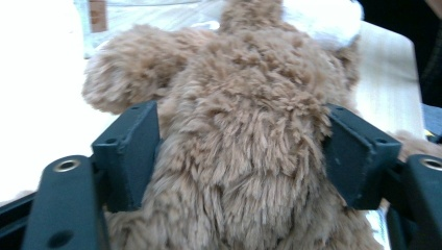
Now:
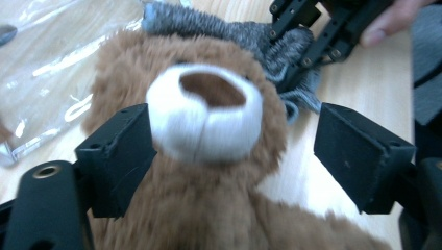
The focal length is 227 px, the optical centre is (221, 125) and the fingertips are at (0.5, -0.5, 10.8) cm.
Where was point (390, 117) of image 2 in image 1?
[407, 116]
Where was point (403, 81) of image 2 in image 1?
[414, 91]
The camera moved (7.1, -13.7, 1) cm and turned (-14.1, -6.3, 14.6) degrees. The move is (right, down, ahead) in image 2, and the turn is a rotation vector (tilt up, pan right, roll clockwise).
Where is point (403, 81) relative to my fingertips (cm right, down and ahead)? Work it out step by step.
In image 1: (414, 91)
Lens distortion: small
Without the rotation = (414, 91) rotated by (14.1, 6.3, -14.6) degrees = (460, -41)
Shift in y = -41 - 81 = -122 px
Pixels from centre = -41 - 125 = -166 px
Depth = (focal length * move down - pixels from centre * move ahead) / shift = (227 * (-13.7) - (-166) * 1) / (-122) = (-3109.9 - (-166)) / (-122) = -2943.9 / (-122) = 24.1 cm
Right of the camera ~ 19.6 cm
Down from the camera ~ -4.7 cm
From the fingertips = (right, down, depth) - fingertips = (19.6, -4.7, 24.1) - (0.5, -0.5, 10.8) = (19.1, -4.2, 13.3) cm
Between the fingers? no
